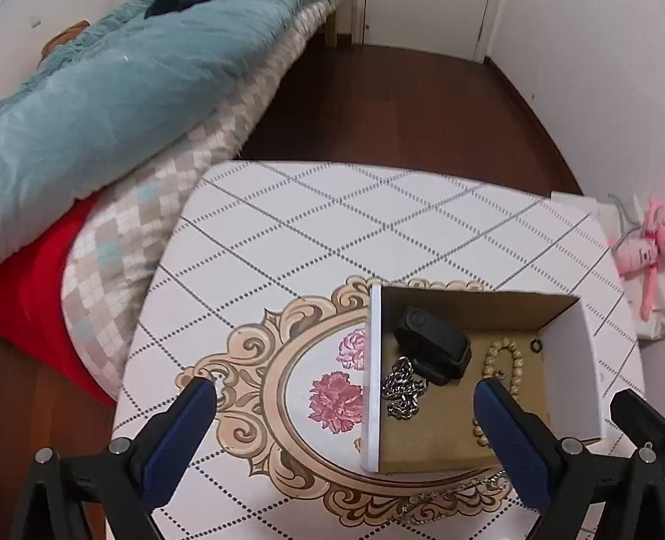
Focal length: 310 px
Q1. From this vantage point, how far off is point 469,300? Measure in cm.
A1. 20.9

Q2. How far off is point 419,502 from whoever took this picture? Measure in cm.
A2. 18.4

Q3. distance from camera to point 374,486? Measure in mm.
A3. 193

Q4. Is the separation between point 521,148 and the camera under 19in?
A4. No

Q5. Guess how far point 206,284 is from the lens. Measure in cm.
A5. 28.3

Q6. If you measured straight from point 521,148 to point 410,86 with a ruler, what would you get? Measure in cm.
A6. 63.8

